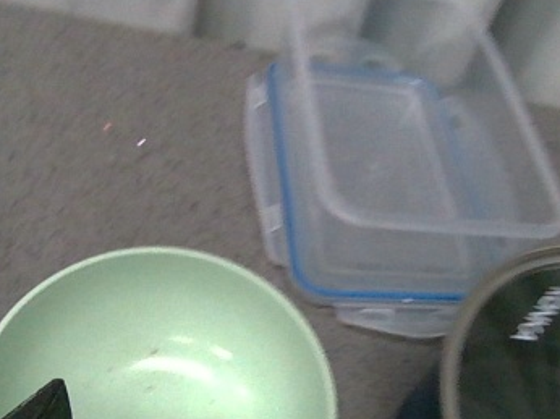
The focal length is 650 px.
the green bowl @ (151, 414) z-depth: 0.278 m
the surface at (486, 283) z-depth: 0.246 m
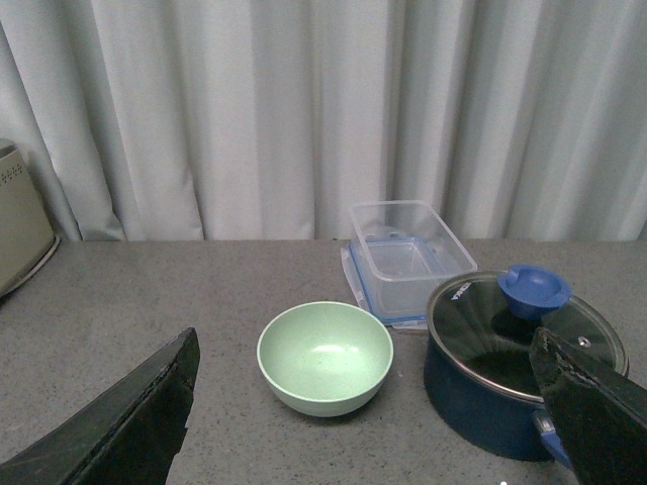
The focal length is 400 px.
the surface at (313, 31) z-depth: 0.549 m
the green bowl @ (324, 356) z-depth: 0.447 m
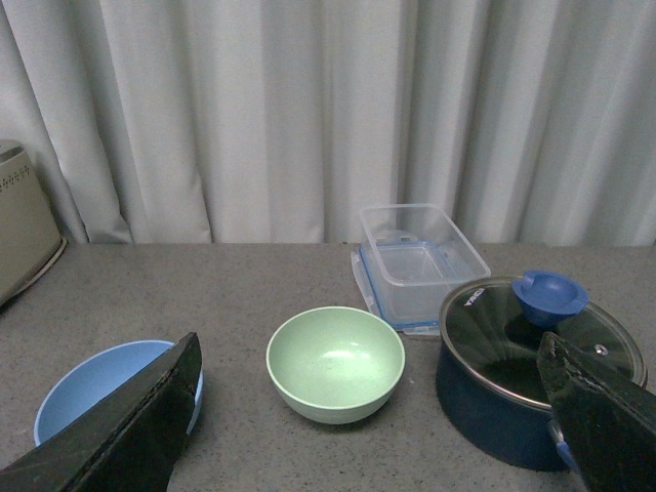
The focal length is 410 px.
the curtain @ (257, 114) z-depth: 0.580 m
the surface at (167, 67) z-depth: 0.542 m
